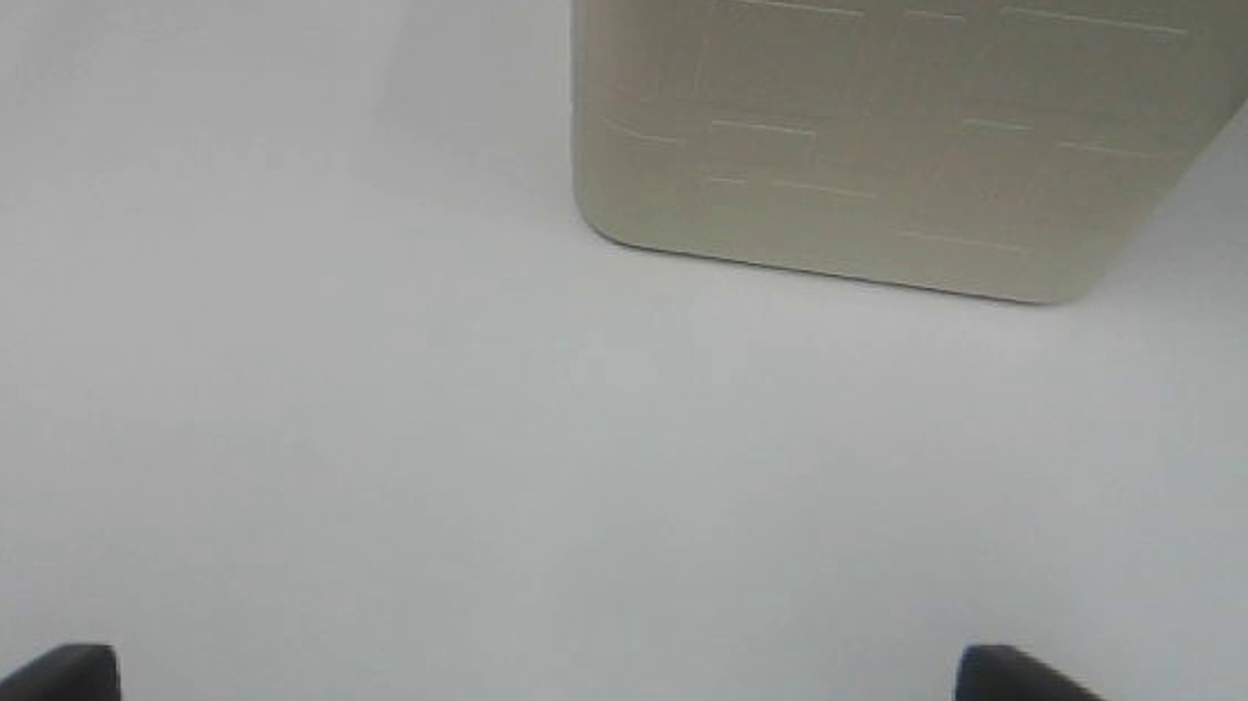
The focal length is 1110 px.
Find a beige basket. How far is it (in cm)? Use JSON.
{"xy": [891, 117], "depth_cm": 30.9}
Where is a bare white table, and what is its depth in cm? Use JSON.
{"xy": [378, 385], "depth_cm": 35.7}
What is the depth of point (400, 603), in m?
0.318
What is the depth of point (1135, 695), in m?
0.308
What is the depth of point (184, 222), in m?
0.392
